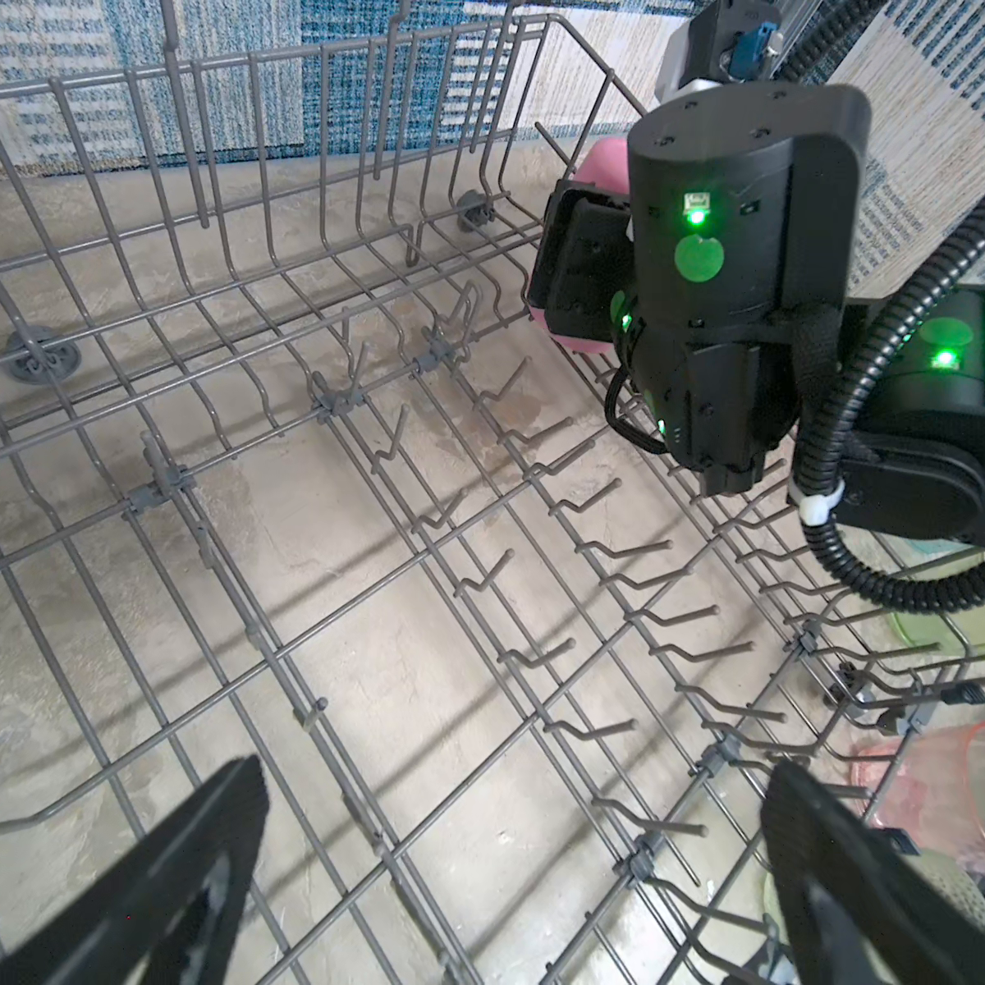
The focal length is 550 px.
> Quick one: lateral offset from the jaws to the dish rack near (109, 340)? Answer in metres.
0.253 m to the left
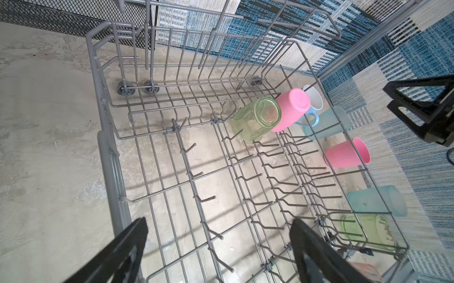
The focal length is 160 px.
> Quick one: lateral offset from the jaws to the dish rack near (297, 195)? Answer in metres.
0.228 m to the right
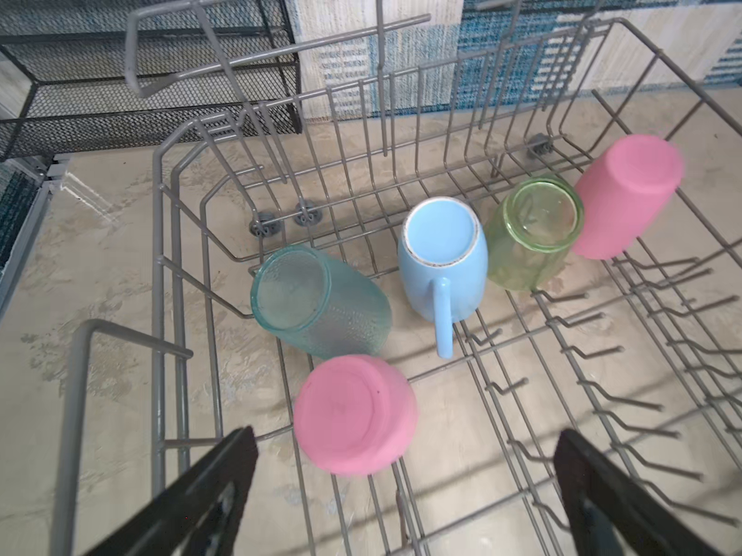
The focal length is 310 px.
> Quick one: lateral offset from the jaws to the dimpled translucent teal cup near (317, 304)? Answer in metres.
0.052 m to the left
